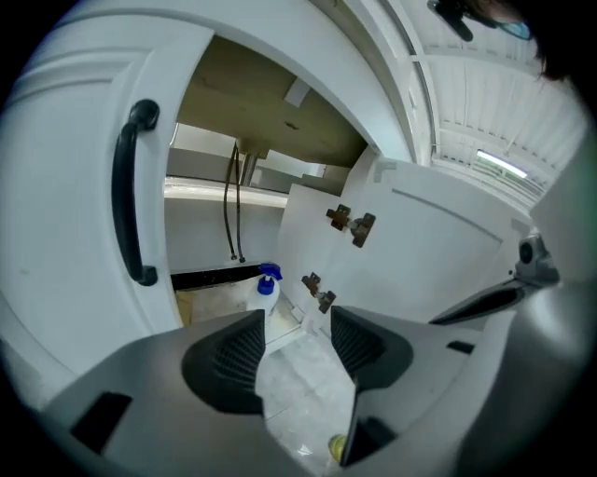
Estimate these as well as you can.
the open cupboard located at (280,112)–the spot at (388,193) distance = 21 centimeters.
depth of the open cupboard located at (280,112) = 16 centimeters.
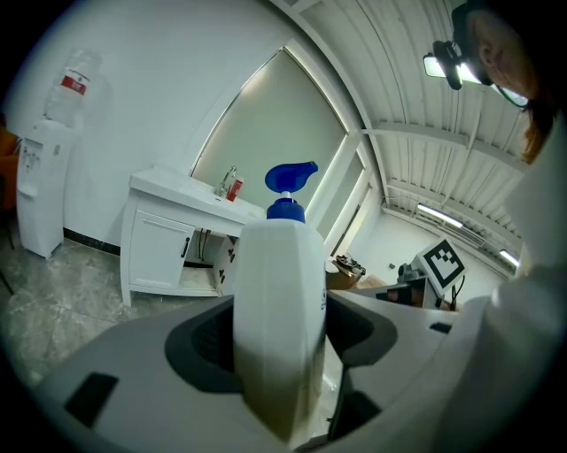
the bottle located at (280,301)–the spot at (243,203) distance = 130 centimeters.
depth of the bottle located at (280,301) = 8 centimeters.
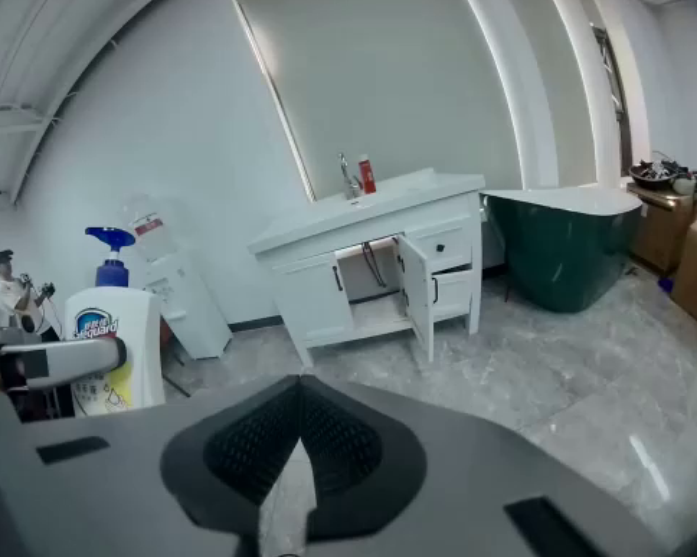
the spot at (244,196)–the spot at (172,274) distance = 74 centimeters.
depth of the spot at (339,186) = 142 centimeters.
